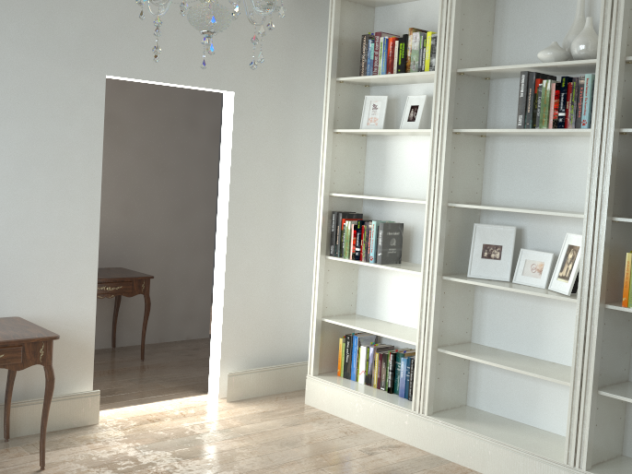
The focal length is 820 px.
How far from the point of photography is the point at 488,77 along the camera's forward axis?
15.2ft

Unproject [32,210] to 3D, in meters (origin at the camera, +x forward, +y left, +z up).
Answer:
(4.41, 1.55, 0.14)

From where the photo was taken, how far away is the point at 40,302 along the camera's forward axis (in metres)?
4.50

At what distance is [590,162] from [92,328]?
286 cm

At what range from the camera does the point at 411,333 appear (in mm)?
5007

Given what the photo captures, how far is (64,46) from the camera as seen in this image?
4.44 m

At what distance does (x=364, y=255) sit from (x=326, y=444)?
1174 millimetres

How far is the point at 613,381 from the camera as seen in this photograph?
4.02 m

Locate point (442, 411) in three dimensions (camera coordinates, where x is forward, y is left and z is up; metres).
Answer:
(4.71, -0.72, -1.00)

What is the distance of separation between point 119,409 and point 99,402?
0.20 metres

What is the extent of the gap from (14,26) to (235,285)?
2105 mm

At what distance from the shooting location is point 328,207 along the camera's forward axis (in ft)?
17.3

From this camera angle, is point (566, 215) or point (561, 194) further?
point (561, 194)

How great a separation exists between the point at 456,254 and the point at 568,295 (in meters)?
0.79

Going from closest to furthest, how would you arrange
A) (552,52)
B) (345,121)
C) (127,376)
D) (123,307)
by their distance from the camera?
(552,52) → (345,121) → (127,376) → (123,307)

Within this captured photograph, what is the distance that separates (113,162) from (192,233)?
0.96m

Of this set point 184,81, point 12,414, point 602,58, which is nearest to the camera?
point 602,58

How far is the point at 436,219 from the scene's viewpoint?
4.56 metres

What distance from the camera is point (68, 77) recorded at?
4.47m

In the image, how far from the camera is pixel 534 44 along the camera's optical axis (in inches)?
177

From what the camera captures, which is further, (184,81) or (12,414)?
(184,81)

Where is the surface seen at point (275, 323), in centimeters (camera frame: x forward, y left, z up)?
(563, 28, -59)

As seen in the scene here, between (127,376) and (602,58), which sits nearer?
(602,58)
